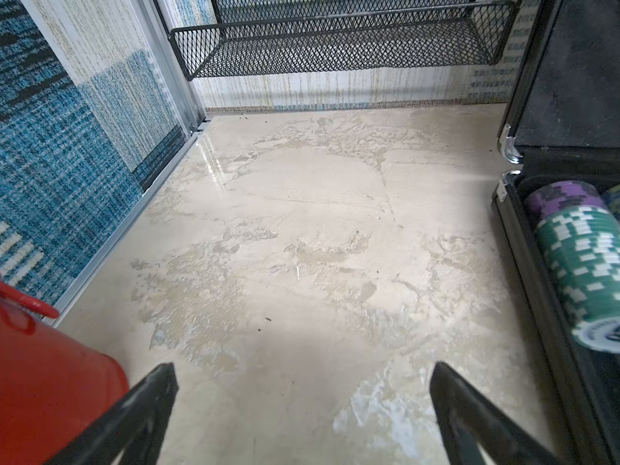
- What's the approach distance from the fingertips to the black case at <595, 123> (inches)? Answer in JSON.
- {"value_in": 5.5}
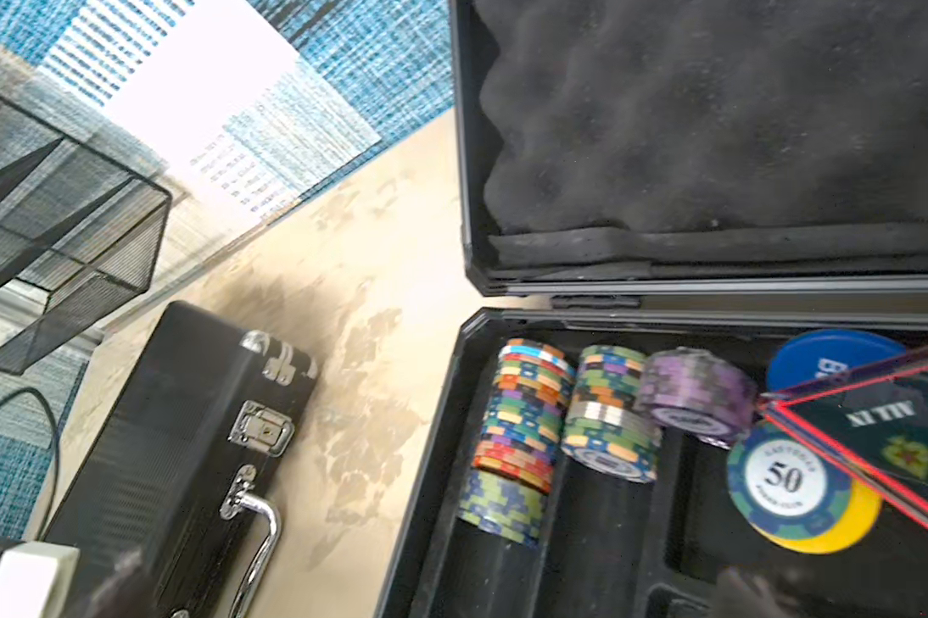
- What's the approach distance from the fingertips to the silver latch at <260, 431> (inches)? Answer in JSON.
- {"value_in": 10.2}
